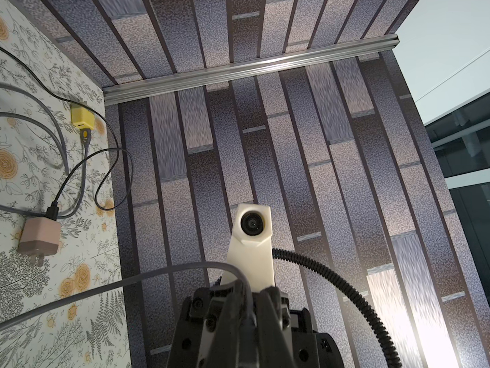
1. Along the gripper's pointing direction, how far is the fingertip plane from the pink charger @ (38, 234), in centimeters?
18.5 centimeters
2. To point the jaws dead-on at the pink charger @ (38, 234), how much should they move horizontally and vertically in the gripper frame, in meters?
0.284 meters left / 0.127 meters down
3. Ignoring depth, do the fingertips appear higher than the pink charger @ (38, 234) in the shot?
no
